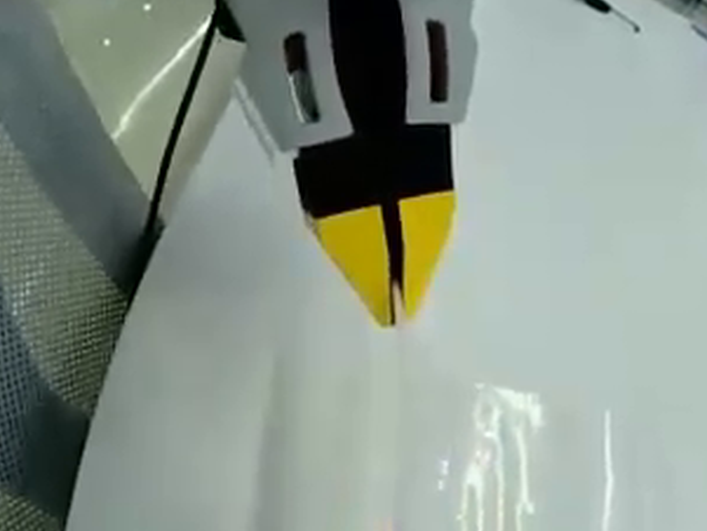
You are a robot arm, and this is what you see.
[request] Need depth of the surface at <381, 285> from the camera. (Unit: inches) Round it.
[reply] 7 inches
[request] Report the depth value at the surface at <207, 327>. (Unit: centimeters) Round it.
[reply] 24 centimeters
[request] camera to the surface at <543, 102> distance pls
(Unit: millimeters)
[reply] 467 millimeters
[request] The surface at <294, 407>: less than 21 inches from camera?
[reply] Yes
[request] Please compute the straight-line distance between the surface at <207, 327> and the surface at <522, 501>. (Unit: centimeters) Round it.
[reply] 18 centimeters
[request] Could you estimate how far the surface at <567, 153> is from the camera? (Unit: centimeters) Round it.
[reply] 41 centimeters
